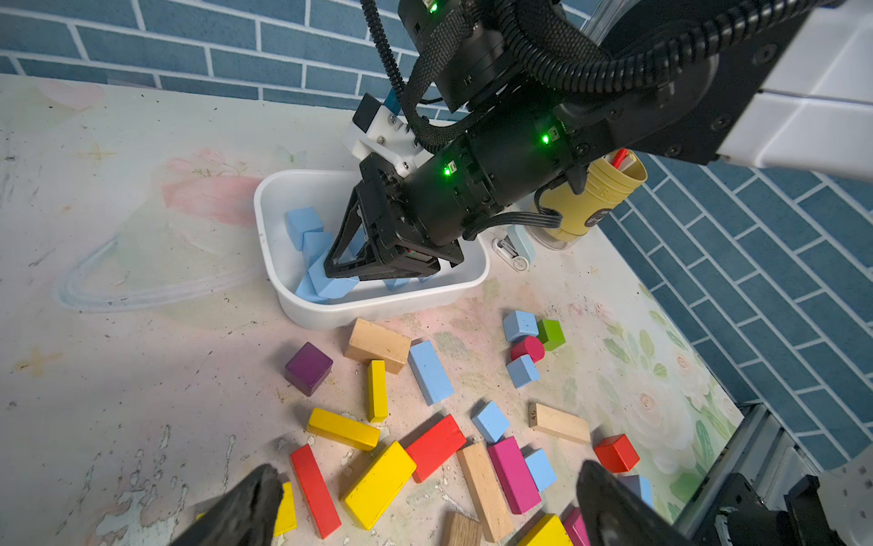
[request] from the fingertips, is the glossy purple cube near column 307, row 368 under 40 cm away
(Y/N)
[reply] Y.
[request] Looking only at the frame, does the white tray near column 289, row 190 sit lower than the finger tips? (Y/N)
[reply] N.
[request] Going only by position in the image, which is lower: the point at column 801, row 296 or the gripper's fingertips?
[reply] The gripper's fingertips.
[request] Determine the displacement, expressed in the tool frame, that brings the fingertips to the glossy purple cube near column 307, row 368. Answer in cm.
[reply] left by 10.3; down by 8.6; forward by 14.6
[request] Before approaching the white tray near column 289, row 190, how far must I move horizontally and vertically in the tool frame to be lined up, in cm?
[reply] left by 14.6; up by 3.2
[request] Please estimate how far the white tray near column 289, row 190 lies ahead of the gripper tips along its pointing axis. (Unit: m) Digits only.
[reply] 0.272
